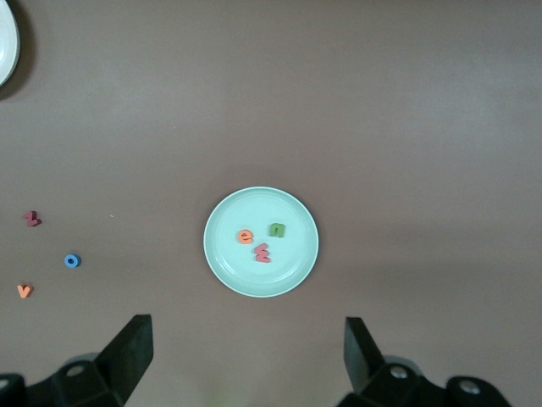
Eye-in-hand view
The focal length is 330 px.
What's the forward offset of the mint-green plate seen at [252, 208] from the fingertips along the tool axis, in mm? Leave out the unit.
412

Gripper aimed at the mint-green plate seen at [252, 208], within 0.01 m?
No.

